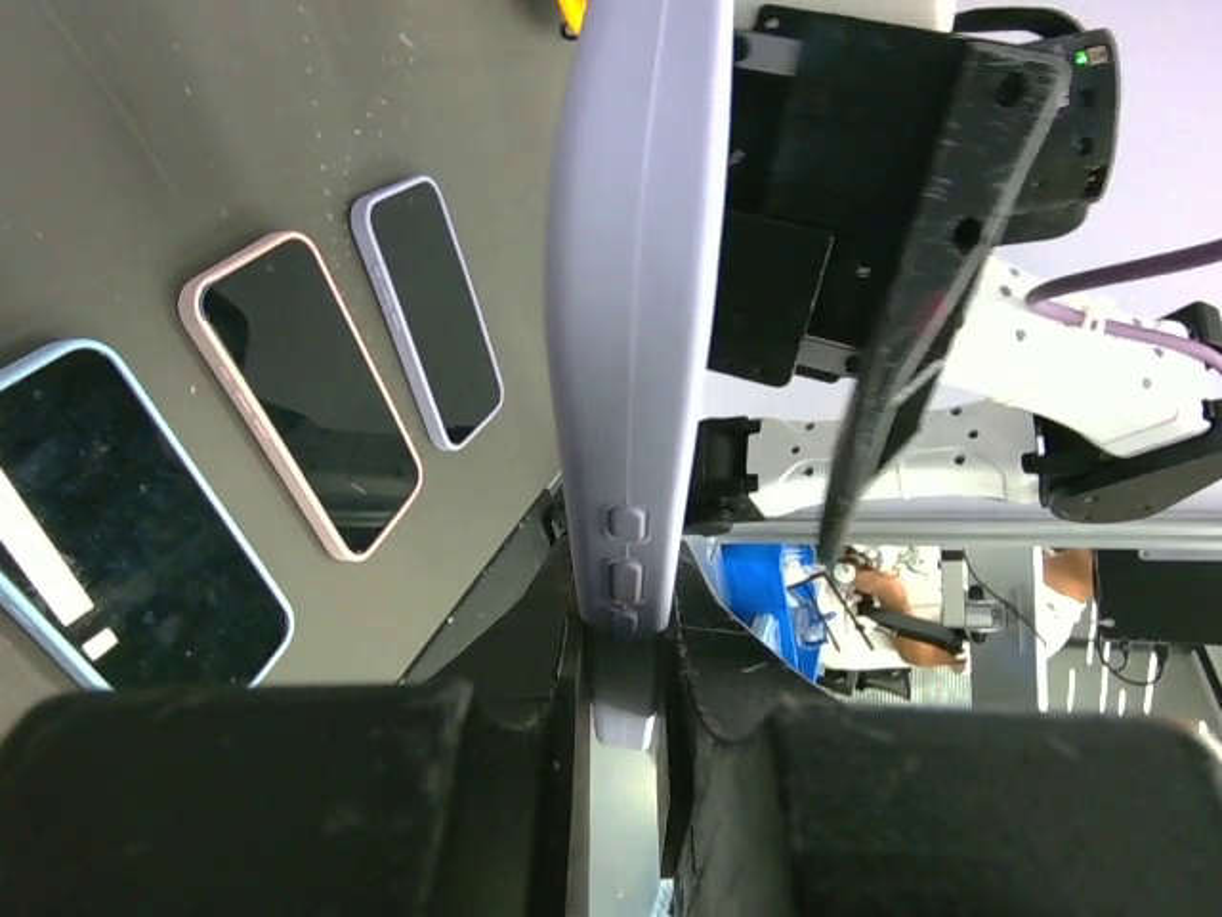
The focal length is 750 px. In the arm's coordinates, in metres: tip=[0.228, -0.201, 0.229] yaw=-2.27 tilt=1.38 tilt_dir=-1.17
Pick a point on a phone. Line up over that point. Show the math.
Phone: at (264, 316)
Where the gripper would land: (27, 574)
Error right in the image: about 0.075 m
Error up in the image: about 0.114 m
Image right, in the arm's axes = (cos(yaw), sin(yaw)) = (cos(-2.27), sin(-2.27)) = (-0.644, -0.765)
Image up, in the arm's axes = (-sin(yaw), cos(yaw)) = (0.765, -0.644)
Move = error right * image right + error up * image up = 0.075 * (-0.644, -0.765) + 0.114 * (0.765, -0.644) = (0.039, -0.131) m
Target = tip + move = (0.228, -0.201) + (0.039, -0.131) = (0.267, -0.332) m
Length of the move = sqrt(0.039^2 + (-0.131)^2) = 0.137 m
Lined up before the move (within 0.02 m)? 0.137 >= 0.02, so no
